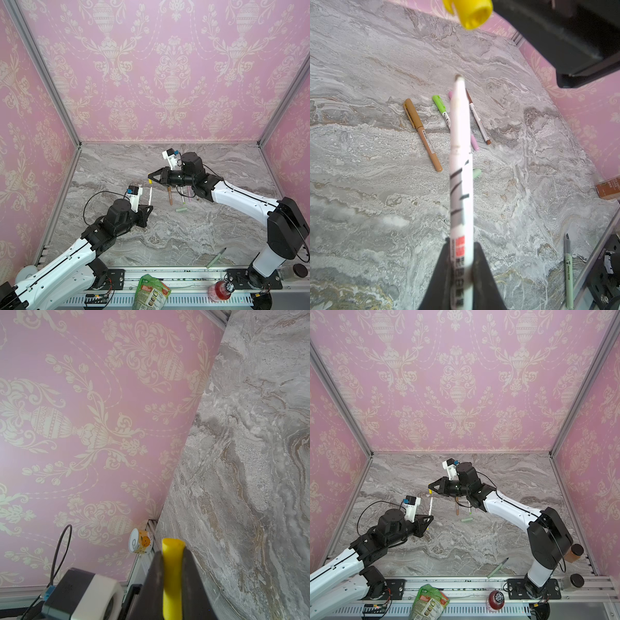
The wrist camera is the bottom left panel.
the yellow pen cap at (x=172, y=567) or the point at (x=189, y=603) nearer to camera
the point at (x=189, y=603)
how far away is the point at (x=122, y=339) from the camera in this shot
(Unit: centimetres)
around 49.9 centimetres
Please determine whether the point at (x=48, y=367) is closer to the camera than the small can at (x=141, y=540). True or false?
true
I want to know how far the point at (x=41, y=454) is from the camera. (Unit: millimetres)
around 531 millimetres
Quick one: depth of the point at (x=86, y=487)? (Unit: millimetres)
around 597 millimetres
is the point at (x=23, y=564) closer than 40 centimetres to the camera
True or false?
false
